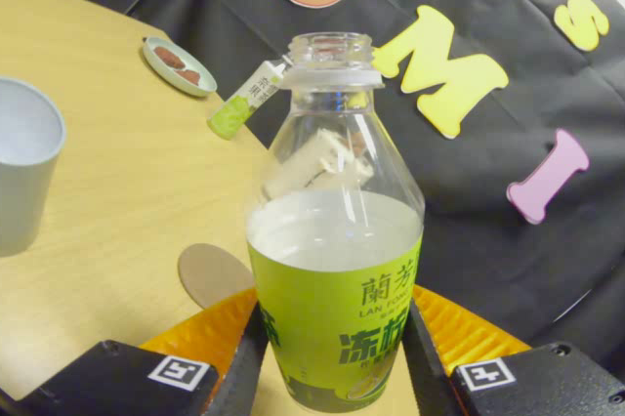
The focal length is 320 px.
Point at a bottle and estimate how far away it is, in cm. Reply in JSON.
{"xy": [336, 208], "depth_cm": 8.9}
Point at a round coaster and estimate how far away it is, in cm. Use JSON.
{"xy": [215, 276], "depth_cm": 29.1}
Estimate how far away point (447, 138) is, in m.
0.730
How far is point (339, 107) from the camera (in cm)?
9.5
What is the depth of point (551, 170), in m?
0.682
